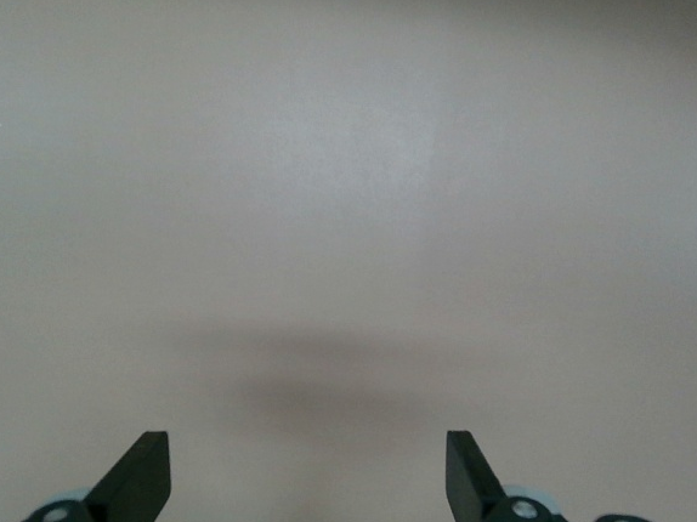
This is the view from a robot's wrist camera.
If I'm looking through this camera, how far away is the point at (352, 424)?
Depth: 66.8 centimeters.
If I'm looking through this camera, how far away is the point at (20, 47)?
Depth: 63.1 centimeters.
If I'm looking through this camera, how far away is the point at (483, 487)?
Depth: 11.6 centimeters.
